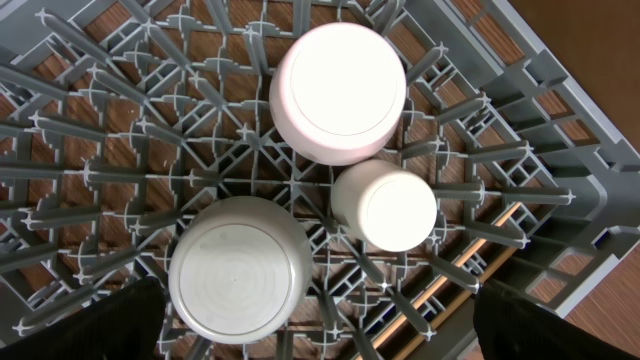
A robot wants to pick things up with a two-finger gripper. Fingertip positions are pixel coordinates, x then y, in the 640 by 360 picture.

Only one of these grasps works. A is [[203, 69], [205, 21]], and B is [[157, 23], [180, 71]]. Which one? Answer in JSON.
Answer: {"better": "B", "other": "misses"}

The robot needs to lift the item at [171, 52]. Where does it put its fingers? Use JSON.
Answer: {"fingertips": [[158, 63], [182, 35]]}

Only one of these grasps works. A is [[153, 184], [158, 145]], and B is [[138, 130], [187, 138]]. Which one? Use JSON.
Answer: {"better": "B", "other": "misses"}

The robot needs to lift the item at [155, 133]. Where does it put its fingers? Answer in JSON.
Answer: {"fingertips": [[138, 127], [187, 137]]}

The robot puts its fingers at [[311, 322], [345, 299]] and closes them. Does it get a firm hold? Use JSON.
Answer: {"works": true}

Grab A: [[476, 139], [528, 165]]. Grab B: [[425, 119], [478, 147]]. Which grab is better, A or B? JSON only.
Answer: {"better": "A", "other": "misses"}

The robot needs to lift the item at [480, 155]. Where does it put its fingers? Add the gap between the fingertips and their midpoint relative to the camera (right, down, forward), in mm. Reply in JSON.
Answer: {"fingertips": [[482, 144], [522, 160]], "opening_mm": 39, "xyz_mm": [160, -25, 285]}

